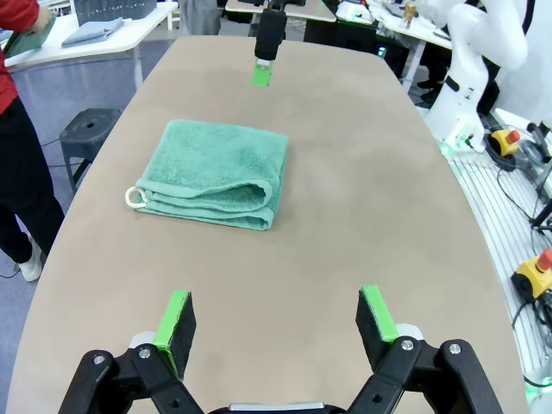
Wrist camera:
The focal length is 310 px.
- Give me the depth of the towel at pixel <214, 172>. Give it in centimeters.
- 40.6 centimeters
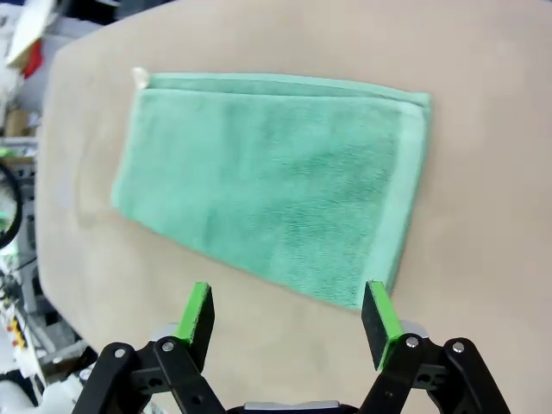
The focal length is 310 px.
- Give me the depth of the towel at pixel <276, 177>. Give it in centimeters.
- 27.5 centimeters
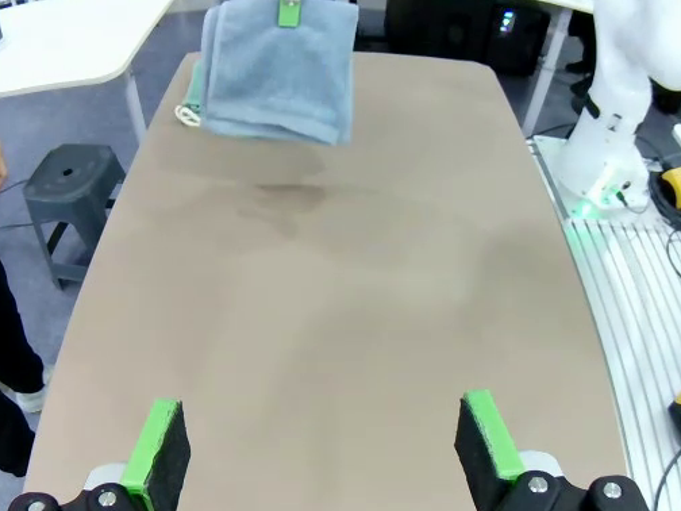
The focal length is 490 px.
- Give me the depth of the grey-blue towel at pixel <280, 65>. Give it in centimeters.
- 52.8 centimeters
